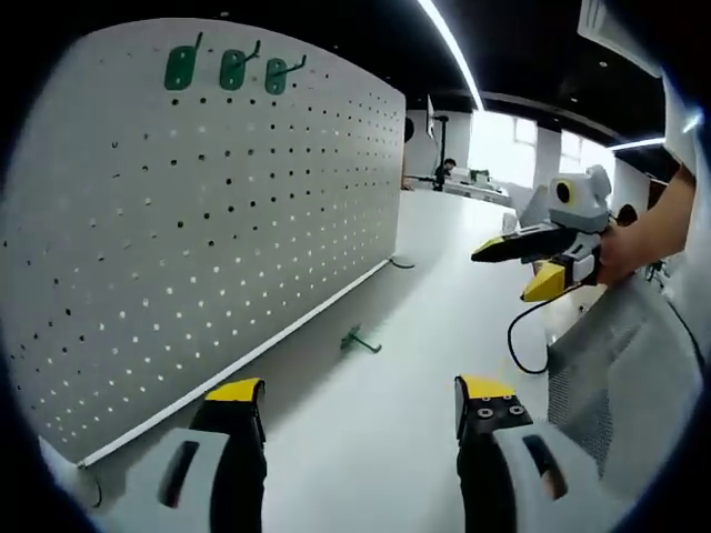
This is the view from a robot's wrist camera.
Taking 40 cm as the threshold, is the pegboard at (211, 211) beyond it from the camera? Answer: no
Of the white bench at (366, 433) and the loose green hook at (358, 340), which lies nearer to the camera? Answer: the white bench
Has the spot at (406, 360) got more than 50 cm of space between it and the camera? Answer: no
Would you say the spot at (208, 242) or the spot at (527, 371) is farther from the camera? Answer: the spot at (527, 371)
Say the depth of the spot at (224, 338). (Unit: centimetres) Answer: 21.9 cm
